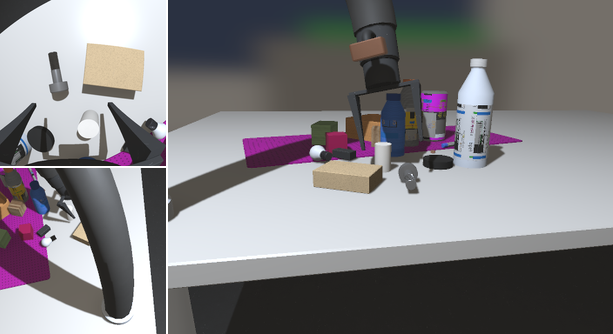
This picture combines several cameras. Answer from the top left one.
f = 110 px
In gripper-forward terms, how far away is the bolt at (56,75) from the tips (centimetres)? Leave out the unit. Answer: 4.5
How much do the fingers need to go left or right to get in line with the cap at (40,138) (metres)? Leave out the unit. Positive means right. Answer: -0.059
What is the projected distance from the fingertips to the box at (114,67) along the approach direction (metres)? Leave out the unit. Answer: 0.026
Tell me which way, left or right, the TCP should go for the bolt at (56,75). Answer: left
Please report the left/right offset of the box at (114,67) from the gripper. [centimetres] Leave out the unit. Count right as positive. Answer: 6.0
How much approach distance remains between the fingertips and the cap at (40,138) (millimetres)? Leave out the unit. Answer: 31
